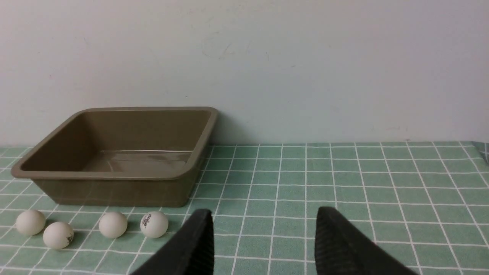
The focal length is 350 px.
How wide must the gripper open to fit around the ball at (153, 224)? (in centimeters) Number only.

4.0

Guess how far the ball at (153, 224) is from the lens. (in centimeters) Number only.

51.2

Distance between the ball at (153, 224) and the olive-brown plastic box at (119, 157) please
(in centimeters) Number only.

27.6

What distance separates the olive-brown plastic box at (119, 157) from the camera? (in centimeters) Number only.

73.5

